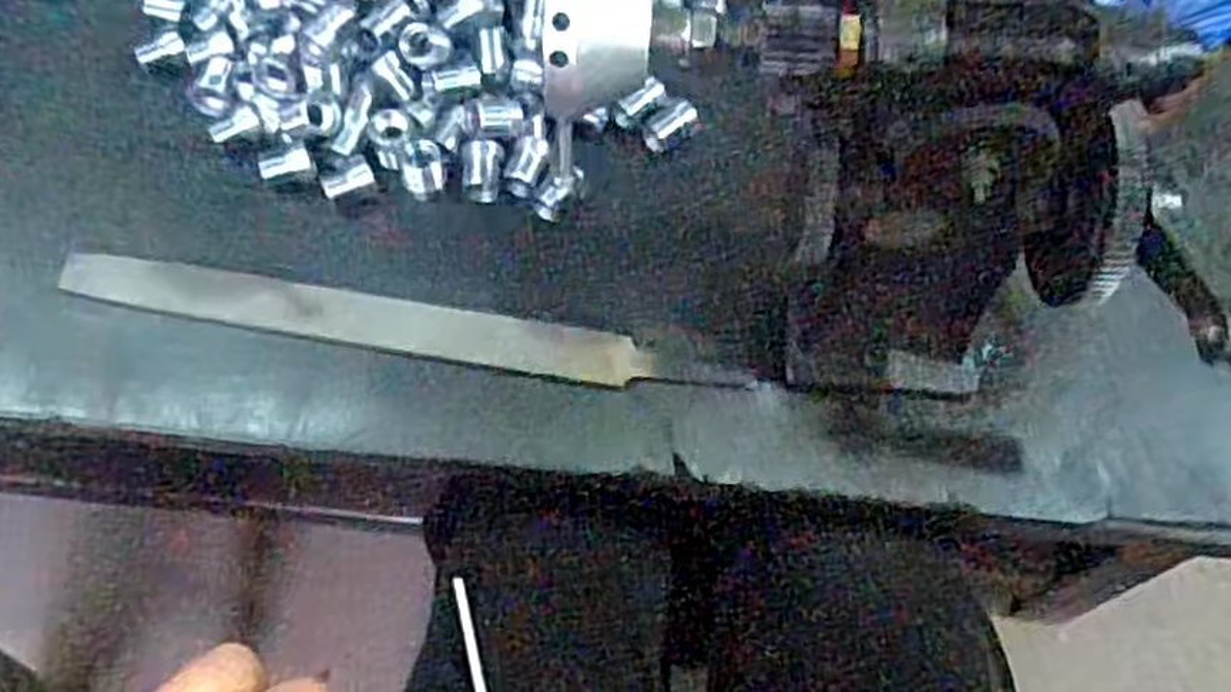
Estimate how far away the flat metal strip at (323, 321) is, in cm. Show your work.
Edge pixels: (61, 271), (653, 367)
True size ≈ 25.9 cm
Apparent size = sqrt((653 - 61)^2 + (367 - 271)^2) = 600 px
Focal length ≈ 990 px
Depth = focal length * true size / apparent size = 990 * 25.9 / 600 = 42.7 cm
